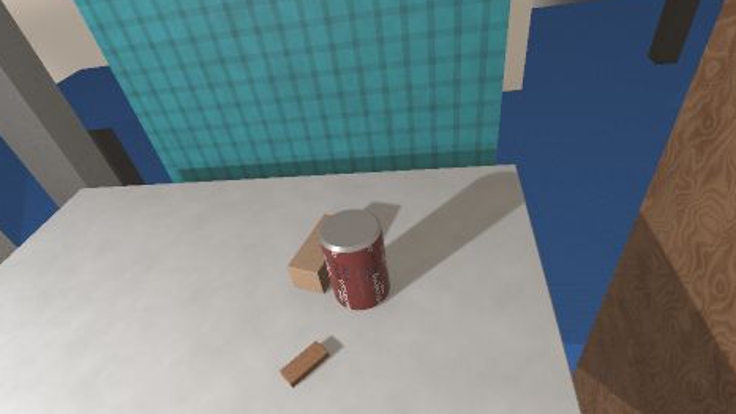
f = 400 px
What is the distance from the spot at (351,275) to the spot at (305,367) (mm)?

114

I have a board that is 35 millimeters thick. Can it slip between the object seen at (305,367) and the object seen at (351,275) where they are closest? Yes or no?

yes

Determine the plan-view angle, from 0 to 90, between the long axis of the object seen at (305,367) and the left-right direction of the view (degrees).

44

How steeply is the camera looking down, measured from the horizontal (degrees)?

37

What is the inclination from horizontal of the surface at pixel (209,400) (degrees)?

0

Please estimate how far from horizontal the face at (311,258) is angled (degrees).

0

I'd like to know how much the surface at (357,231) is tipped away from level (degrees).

0

